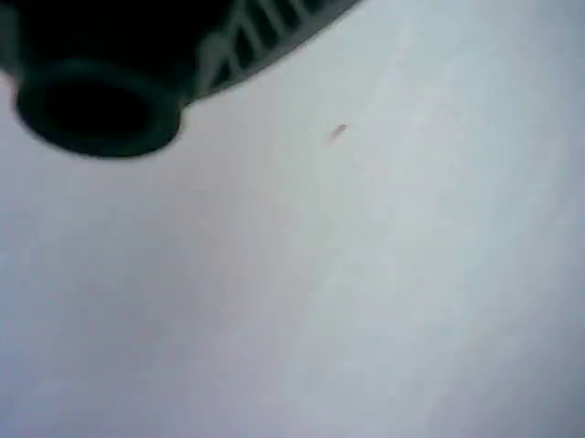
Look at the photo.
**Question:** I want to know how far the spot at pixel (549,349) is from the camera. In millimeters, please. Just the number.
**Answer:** 236

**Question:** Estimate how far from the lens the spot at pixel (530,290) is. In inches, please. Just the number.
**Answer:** 9.6

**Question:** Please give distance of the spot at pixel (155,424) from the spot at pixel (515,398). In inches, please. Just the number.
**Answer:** 8.6

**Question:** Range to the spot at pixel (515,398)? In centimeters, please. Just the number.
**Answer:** 23.3

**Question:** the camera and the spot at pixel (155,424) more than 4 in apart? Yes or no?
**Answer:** Yes

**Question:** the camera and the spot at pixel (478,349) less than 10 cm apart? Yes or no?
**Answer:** No

